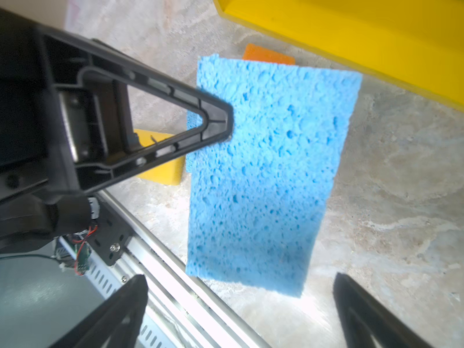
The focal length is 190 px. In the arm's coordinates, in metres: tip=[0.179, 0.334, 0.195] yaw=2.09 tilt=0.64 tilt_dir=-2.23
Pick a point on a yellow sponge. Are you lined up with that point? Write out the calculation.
Yellow sponge: at (169, 178)
Where the gripper would land if lowered vertically: (248, 270)
Error right in the image: about -0.150 m
Error up in the image: about 0.068 m
Image right, in the arm's axes = (cos(yaw), sin(yaw)) = (cos(2.09), sin(2.09)) = (-0.496, 0.868)
Image up, in the arm's axes = (-sin(yaw), cos(yaw)) = (-0.868, -0.496)
Move = error right * image right + error up * image up = -0.150 * (-0.496, 0.868) + 0.068 * (-0.868, -0.496) = (0.015, -0.164) m
New position = tip + move = (0.179, 0.334) + (0.015, -0.164) = (0.194, 0.170) m
Length of the move = sqrt(0.015^2 + (-0.164)^2) = 0.165 m
Lined up (within 0.02 m)? 0.165 >= 0.02, so no
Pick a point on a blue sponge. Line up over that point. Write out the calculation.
Blue sponge: at (262, 177)
Where the gripper would land if lowered vertically: (248, 270)
Error right in the image: about 0.011 m
Error up in the image: about 0.050 m
Image right, in the arm's axes = (cos(yaw), sin(yaw)) = (cos(2.09), sin(2.09)) = (-0.496, 0.868)
Image up, in the arm's axes = (-sin(yaw), cos(yaw)) = (-0.868, -0.496)
Move = error right * image right + error up * image up = 0.011 * (-0.496, 0.868) + 0.050 * (-0.868, -0.496) = (-0.049, -0.015) m
New position = tip + move = (0.179, 0.334) + (-0.049, -0.015) = (0.130, 0.319) m
Length of the move = sqrt((-0.049)^2 + (-0.015)^2) = 0.051 m
Lined up before the move (within 0.02 m)? 0.051 >= 0.02, so no
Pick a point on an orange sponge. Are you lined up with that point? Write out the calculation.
Orange sponge: at (258, 53)
Where the gripper would land if lowered vertically: (248, 270)
Error right in the image: about -0.013 m, after correcting for the viewing angle (in raw pixels, the point is right of the landing spot)
Error up in the image: about 0.218 m
Image right, in the arm's axes = (cos(yaw), sin(yaw)) = (cos(2.09), sin(2.09)) = (-0.496, 0.868)
Image up, in the arm's axes = (-sin(yaw), cos(yaw)) = (-0.868, -0.496)
Move = error right * image right + error up * image up = -0.013 * (-0.496, 0.868) + 0.218 * (-0.868, -0.496) = (-0.183, -0.119) m
New position = tip + move = (0.179, 0.334) + (-0.183, -0.119) = (-0.004, 0.215) m
Length of the move = sqrt((-0.183)^2 + (-0.119)^2) = 0.218 m
Lined up (within 0.02 m)? 0.218 >= 0.02, so no
